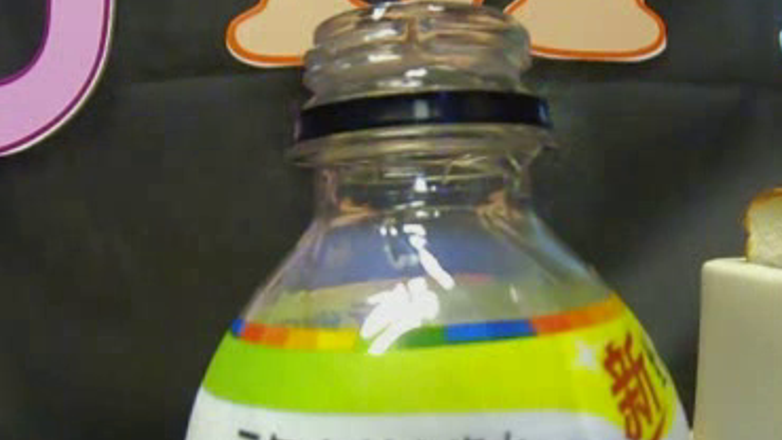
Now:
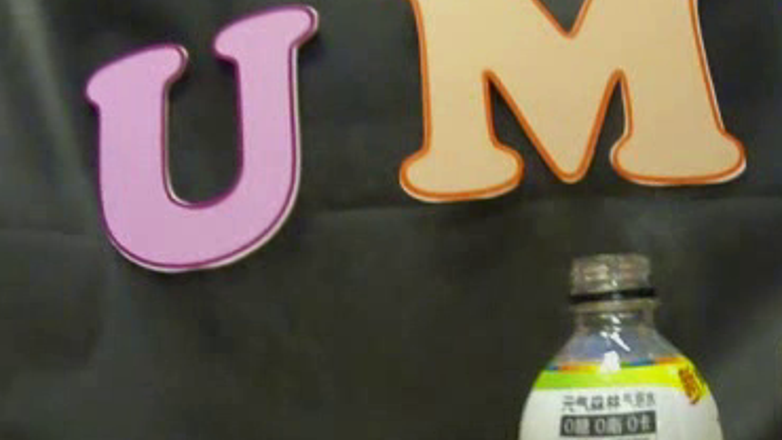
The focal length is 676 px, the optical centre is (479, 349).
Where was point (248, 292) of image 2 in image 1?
[49, 183]
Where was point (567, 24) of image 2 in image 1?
out of view
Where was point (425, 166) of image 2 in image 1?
[260, 23]
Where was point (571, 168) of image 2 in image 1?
hidden
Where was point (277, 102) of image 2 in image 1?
out of view
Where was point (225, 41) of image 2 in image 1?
out of view
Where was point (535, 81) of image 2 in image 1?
out of view
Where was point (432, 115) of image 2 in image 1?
out of view
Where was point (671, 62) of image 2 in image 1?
out of view
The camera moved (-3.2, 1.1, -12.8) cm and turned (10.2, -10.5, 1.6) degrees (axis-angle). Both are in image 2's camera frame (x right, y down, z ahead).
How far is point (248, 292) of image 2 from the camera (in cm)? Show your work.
In image 1: (49, 183)
Lens distortion: too large to triangulate
Estimated depth ≈ 70.2 cm
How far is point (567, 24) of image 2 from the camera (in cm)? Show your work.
In image 1: out of view, so can't triangulate
Estimated depth ≈ 68.3 cm
